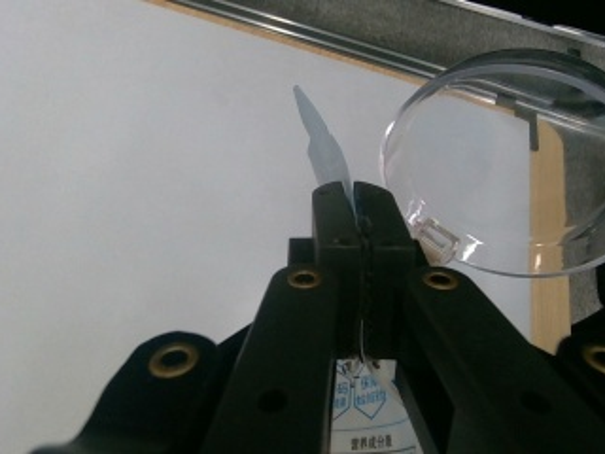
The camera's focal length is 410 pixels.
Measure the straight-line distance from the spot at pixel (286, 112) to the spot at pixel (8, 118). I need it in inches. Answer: about 7.1 in
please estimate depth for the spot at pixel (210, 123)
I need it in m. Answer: about 0.291 m
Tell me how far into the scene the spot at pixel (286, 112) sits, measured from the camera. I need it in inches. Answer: about 12.0 in
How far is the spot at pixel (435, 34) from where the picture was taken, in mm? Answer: about 1275 mm
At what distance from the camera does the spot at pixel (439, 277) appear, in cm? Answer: about 8.1 cm
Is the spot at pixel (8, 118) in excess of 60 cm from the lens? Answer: no
